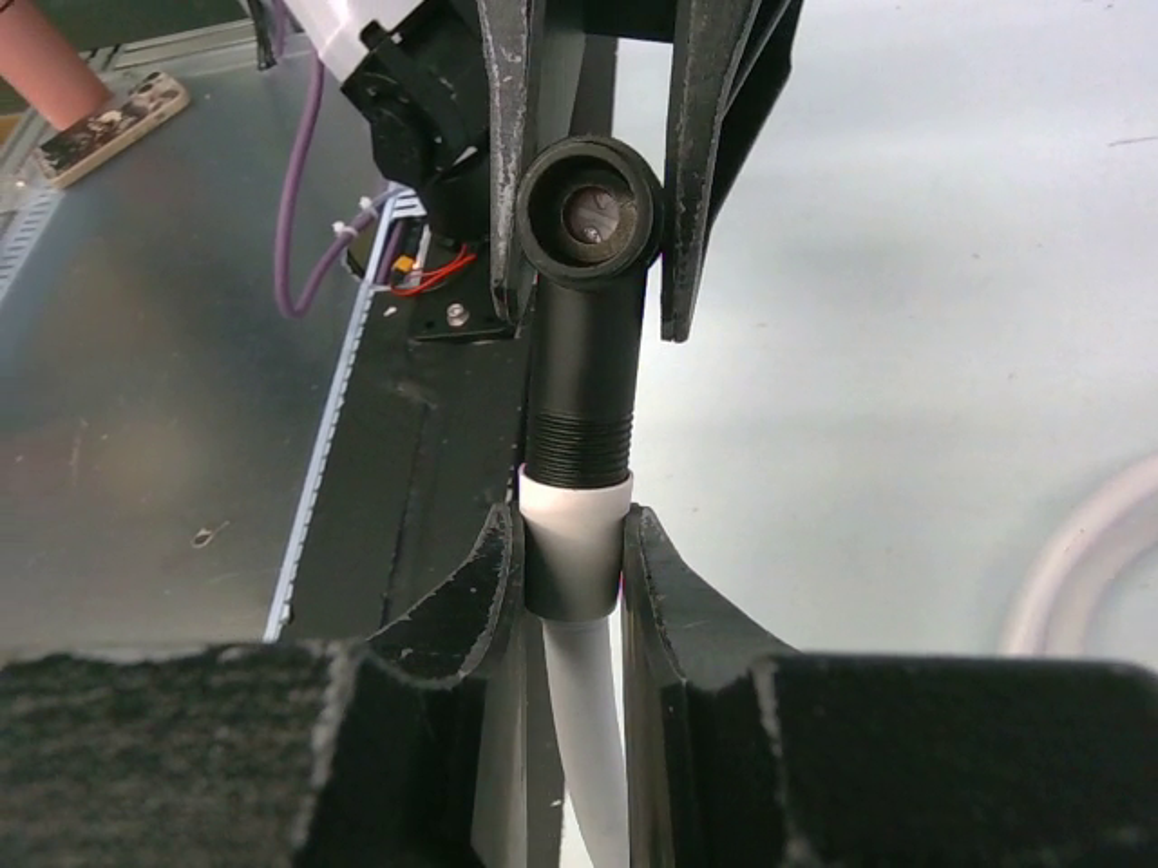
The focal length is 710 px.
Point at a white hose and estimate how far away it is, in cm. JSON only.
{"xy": [576, 646], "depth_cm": 13.9}
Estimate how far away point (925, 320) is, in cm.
38.1
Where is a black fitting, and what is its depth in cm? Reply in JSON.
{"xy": [588, 217], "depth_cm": 11.7}
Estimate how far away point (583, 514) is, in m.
0.130
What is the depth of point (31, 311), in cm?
55.6
